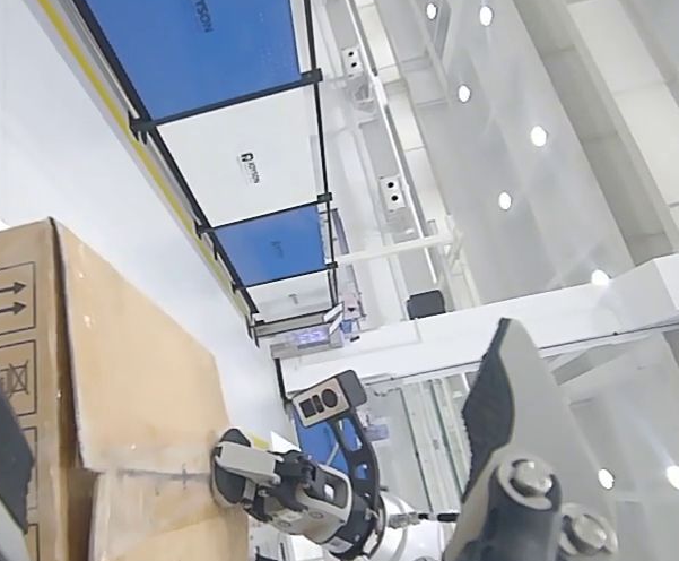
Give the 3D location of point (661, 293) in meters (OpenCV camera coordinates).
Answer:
(3.761, 0.165, 7.087)

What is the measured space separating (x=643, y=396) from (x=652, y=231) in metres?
2.319

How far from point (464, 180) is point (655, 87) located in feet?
8.979

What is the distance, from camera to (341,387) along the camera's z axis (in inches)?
19.59

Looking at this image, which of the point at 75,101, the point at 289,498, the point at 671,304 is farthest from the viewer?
the point at 671,304

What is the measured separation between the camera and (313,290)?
19.693ft

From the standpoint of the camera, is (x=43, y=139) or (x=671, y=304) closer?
(x=43, y=139)

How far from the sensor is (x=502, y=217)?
9.240 meters

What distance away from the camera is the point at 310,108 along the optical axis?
337.4cm

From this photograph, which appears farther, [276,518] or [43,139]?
[43,139]

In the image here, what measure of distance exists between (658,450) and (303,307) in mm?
5456

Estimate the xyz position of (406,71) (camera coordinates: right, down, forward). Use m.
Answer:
(1.075, -3.451, 9.382)

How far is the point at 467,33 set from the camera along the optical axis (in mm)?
9147

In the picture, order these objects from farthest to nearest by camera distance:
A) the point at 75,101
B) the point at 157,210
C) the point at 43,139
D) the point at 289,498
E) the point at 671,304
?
1. the point at 671,304
2. the point at 157,210
3. the point at 75,101
4. the point at 43,139
5. the point at 289,498

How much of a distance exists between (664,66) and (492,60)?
7.619 ft

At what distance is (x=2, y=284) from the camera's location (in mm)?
230

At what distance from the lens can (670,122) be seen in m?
7.969

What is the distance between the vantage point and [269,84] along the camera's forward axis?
3.112 meters

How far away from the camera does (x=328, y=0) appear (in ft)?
28.040

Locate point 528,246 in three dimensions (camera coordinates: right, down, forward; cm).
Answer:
(290.4, -52.9, 917.5)

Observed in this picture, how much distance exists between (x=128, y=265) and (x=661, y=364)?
302.80 inches

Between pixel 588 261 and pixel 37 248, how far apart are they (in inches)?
366.12
